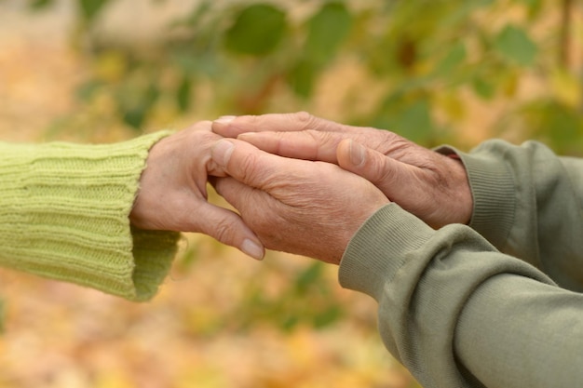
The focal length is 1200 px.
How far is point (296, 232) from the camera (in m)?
0.776
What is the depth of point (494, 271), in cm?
68.3
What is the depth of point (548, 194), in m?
0.829
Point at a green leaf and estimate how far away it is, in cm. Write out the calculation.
Pixel: (256, 30)
Endpoints: (226, 47), (285, 14)
Size in the image = √((285 − 226)² + (47 − 14)²) = 68 px
True size ≈ 6.0 cm
Depth = focal length × true size / size in the image = 1200 × 6.0 / 68 = 105.9 cm
